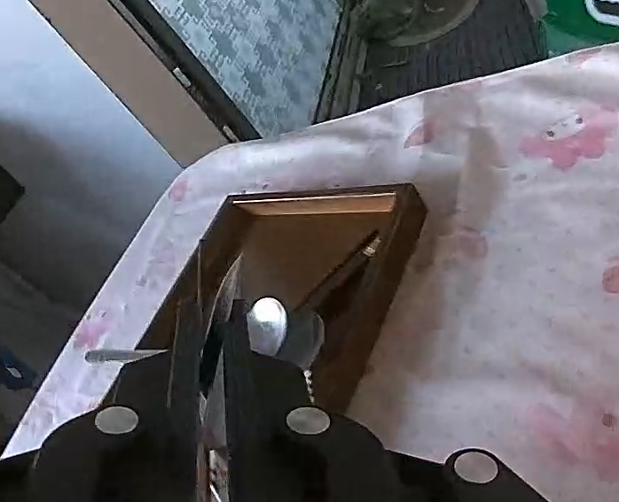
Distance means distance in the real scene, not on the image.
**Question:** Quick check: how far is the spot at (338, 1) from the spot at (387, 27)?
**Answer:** That's roughly 0.205 m.

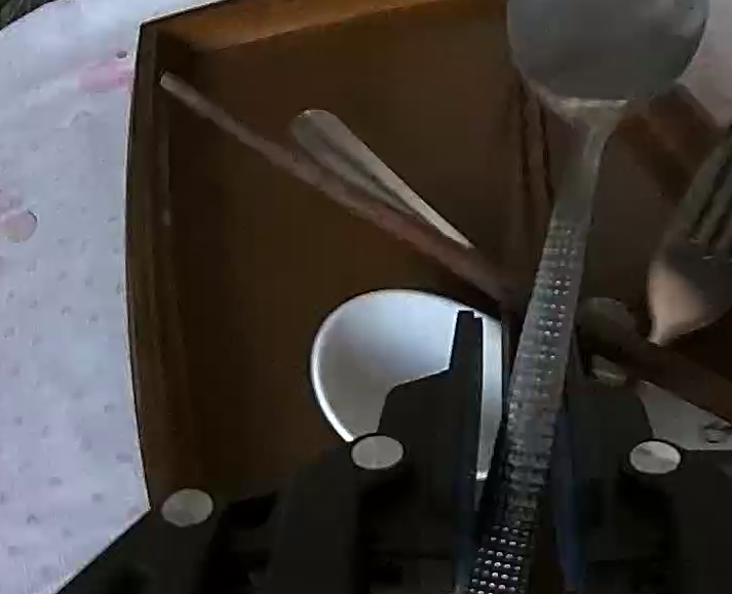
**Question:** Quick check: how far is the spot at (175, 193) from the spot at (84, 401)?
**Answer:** That's roughly 0.072 m.

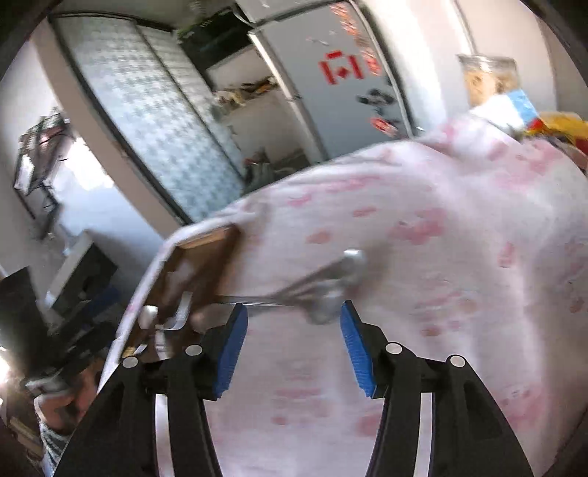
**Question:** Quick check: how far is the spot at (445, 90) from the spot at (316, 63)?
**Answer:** That's roughly 0.434 m.

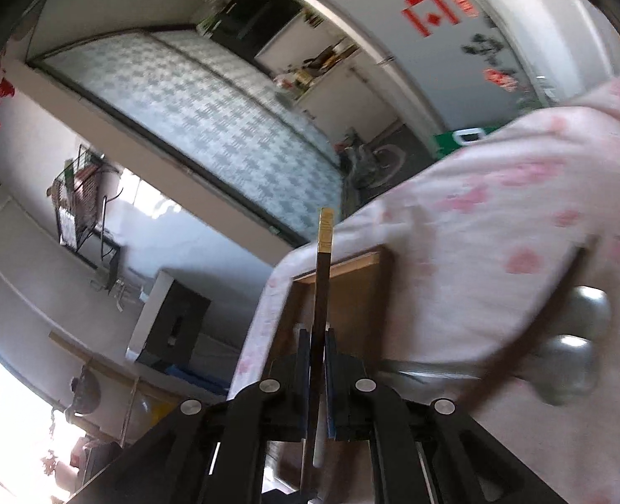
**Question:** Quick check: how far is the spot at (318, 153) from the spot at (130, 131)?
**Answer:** That's roughly 1.254 m.

